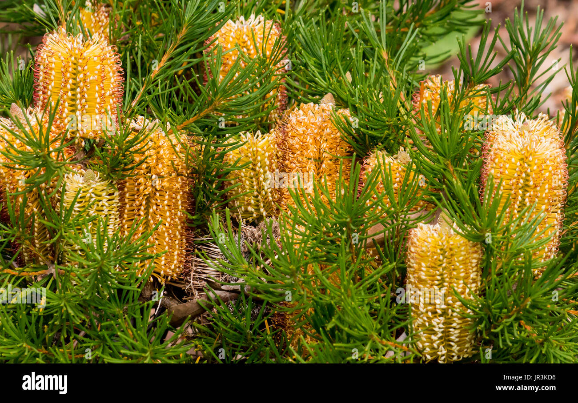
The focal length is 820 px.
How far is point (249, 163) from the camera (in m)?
0.76
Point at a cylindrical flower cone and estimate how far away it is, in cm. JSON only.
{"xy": [158, 198], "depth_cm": 72.2}
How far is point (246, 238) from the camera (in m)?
0.77
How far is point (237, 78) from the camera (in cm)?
74.3
